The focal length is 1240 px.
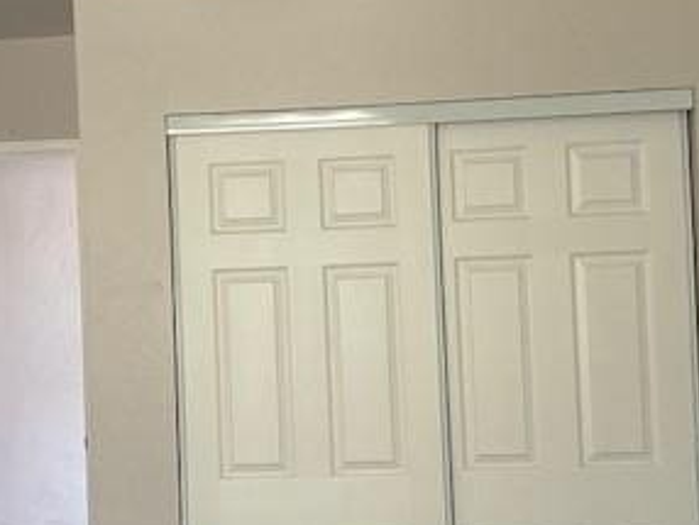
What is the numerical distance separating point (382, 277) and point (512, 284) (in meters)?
0.36

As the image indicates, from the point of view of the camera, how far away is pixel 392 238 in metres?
3.46

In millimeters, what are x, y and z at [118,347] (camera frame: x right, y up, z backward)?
(-649, -240, -3472)

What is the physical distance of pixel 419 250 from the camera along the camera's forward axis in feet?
11.3

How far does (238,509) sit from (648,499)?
3.70ft

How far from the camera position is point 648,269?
3.43m

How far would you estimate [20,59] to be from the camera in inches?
166

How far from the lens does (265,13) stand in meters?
3.44

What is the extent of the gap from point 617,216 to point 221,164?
1.10 m

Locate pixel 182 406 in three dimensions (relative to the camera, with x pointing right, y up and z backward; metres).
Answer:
(-0.47, -0.41, -3.49)

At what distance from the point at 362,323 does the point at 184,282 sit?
51 centimetres

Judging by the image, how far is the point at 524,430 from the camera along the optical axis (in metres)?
3.46

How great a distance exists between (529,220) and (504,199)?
3.6 inches

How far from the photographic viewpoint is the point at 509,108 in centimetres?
342

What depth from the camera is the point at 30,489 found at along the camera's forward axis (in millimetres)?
5618

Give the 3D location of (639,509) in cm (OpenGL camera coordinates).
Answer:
(79, -67, -343)

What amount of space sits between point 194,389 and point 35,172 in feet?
8.14

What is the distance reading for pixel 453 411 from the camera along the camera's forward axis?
3.47 meters
